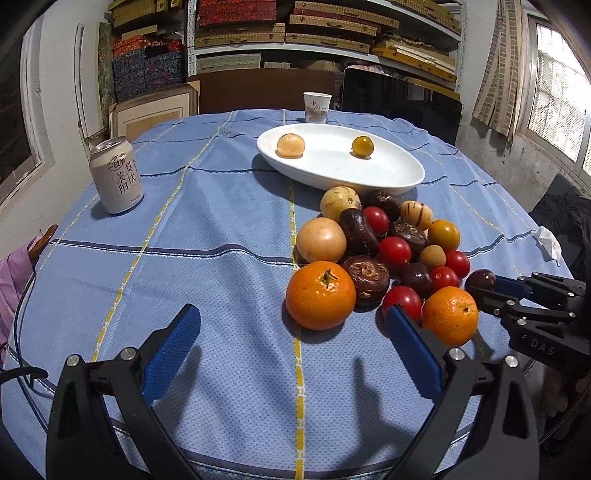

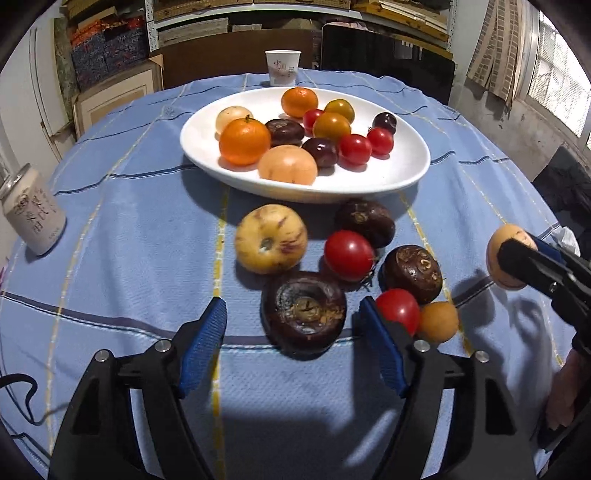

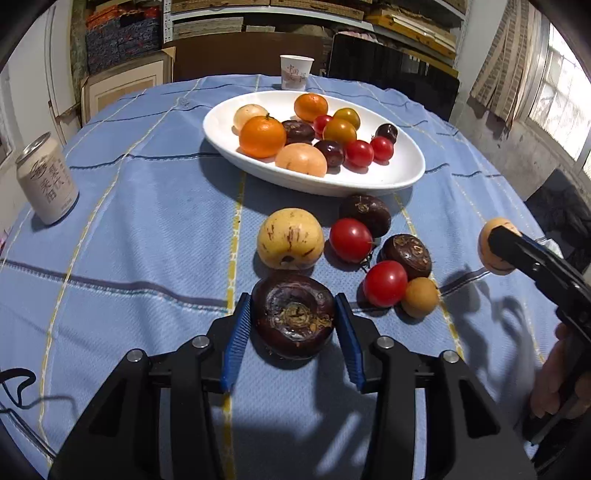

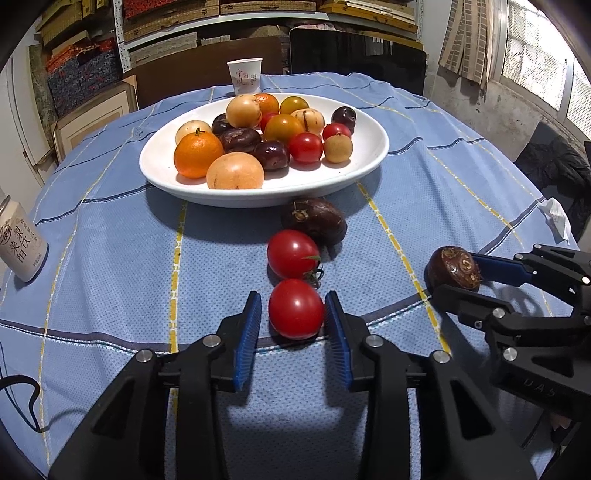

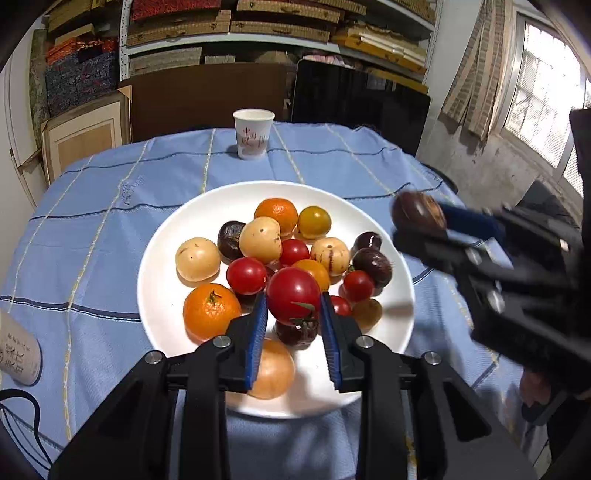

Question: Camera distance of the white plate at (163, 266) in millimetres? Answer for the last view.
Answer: 186 millimeters.

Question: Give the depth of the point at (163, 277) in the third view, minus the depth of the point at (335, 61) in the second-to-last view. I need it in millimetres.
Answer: -1982 millimeters.

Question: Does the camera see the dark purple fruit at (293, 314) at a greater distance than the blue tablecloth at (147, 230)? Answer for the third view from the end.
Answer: Nope.

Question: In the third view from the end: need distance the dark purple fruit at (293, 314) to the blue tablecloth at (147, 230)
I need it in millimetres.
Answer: 132 millimeters.

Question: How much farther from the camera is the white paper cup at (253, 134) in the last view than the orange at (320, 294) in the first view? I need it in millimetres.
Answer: 221 millimeters.

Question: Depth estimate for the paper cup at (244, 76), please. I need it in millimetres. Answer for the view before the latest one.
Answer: 354 millimeters.

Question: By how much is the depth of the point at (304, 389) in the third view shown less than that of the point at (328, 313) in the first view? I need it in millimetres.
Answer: 23 millimeters.

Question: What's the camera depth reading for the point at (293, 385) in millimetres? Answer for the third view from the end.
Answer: 107 millimeters.

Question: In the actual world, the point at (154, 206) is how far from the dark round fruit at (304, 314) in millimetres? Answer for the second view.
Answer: 160 millimeters.

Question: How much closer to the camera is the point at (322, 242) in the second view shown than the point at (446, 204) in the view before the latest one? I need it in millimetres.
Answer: 25 millimeters.

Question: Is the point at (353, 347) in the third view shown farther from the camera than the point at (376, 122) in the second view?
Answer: Nope.

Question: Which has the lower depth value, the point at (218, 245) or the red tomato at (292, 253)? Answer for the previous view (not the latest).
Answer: The red tomato at (292, 253).

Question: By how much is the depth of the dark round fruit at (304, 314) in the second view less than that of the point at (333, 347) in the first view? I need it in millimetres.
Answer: 36 millimeters.

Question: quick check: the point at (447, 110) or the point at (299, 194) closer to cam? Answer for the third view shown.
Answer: The point at (299, 194).

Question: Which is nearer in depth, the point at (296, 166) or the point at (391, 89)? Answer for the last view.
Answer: The point at (296, 166).

